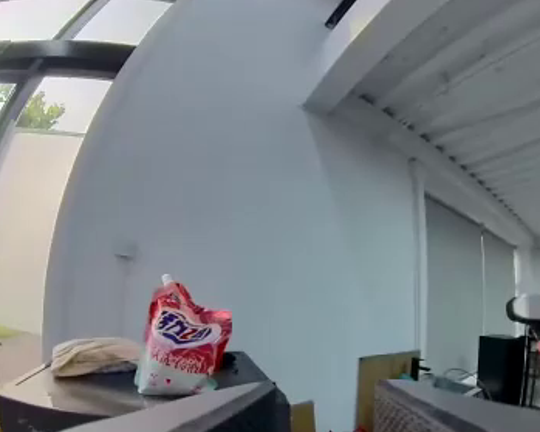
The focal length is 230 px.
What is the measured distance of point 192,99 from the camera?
1.374 metres

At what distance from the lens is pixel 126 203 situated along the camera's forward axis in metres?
1.112

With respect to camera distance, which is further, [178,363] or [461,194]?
[461,194]

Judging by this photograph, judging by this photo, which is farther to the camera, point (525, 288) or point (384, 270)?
point (525, 288)

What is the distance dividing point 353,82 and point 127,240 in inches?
59.05

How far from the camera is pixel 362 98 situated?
1.734 m

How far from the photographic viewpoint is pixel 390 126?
1786 millimetres

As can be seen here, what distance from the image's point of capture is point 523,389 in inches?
37.78

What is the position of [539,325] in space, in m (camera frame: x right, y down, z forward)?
(0.280, 0.100, 0.123)

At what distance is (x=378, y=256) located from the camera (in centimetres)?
148.0

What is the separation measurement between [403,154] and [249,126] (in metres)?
1.353

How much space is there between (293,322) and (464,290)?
2.239 meters

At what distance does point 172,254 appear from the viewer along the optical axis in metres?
1.107

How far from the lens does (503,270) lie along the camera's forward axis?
8.129 ft

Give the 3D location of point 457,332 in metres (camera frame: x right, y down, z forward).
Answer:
(1.965, 1.171, 1.734)

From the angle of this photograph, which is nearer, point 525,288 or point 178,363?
point 178,363

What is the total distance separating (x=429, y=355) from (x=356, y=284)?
47.41 inches

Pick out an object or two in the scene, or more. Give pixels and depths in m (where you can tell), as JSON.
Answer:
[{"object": "pouch", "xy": [186, 336], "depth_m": 0.482}, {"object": "machine", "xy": [53, 420]}]
